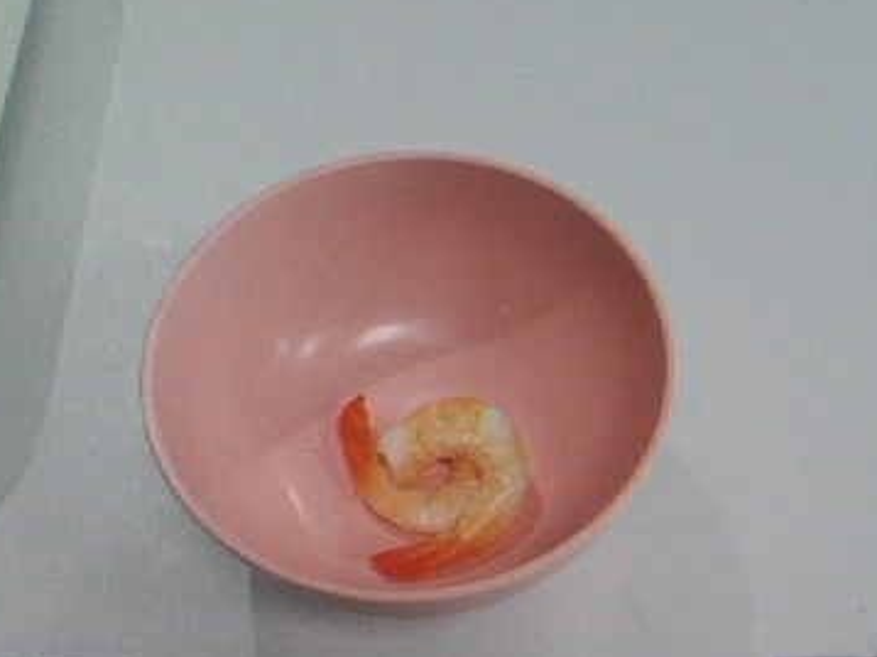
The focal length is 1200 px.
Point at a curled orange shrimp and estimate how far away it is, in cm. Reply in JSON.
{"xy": [444, 474], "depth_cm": 34.3}
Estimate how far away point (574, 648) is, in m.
0.329
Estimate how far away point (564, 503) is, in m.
0.325
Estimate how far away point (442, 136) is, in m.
0.425
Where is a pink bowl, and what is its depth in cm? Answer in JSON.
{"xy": [400, 278], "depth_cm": 35.8}
